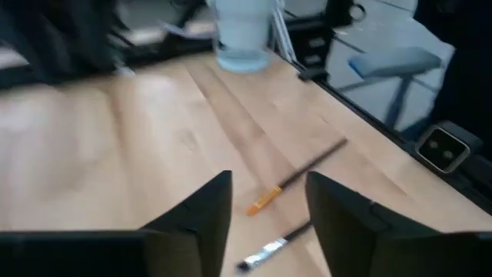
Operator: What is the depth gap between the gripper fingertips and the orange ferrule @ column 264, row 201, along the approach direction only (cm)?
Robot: roughly 13.1cm
